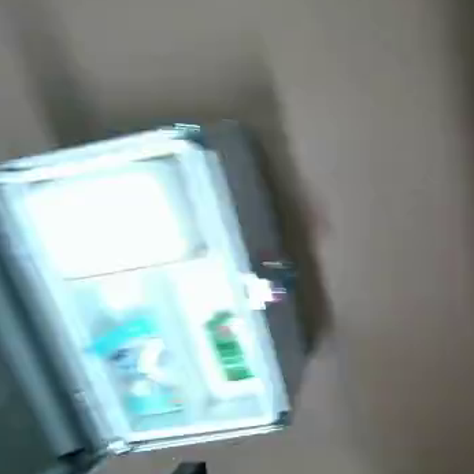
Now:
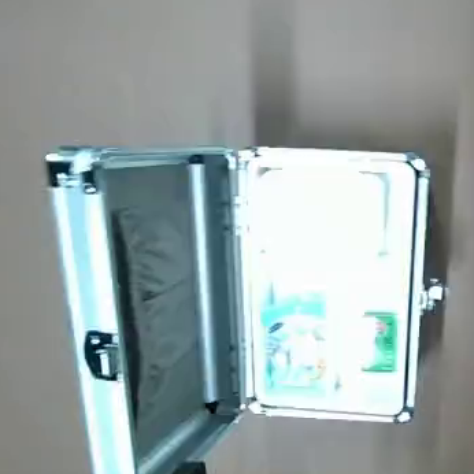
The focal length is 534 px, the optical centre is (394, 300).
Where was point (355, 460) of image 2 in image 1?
[285, 467]
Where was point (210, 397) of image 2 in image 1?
[62, 449]
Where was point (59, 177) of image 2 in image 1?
out of view
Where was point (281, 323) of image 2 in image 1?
[124, 350]
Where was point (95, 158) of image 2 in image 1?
out of view
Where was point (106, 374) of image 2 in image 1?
out of view
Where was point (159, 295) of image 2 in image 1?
out of view
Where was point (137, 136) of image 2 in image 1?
out of view
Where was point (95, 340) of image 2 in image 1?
out of view
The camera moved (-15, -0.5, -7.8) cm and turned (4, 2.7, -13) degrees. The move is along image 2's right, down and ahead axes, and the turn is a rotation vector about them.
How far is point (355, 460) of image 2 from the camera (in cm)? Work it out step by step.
Same point in image 1: (285, 467)
Lens distortion: small
Without the rotation = (285, 467) rotated by (-4, -2.7, 13) degrees = (215, 478)
Shift in x = 215 − 355 = -140 px
Pixels from centre = 215 − 394 = -179 px
Depth = (focal length × move right − pixels from centre × move ahead) / shift = (534 × (-15) − (-179) × (-7.8)) / (-140) = (-8010 − 1396.2) / (-140) = -9406.2 / (-140) = 67.2 cm
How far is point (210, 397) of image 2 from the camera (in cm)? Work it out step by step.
Same point in image 1: (62, 449)
Lens distortion: small
Without the rotation = (62, 449) rotated by (-4, -2.7, 13) degrees = (-11, 409)
Shift in x = -11 − 210 = -221 px
Pixels from centre = -11 − 394 = -405 px
Depth = (focal length × move right − pixels from centre × move ahead) / shift = (534 × (-15) − (-405) × (-7.8)) / (-221) = (-8010 − 3159) / (-221) = -11169 / (-221) = 50.5 cm
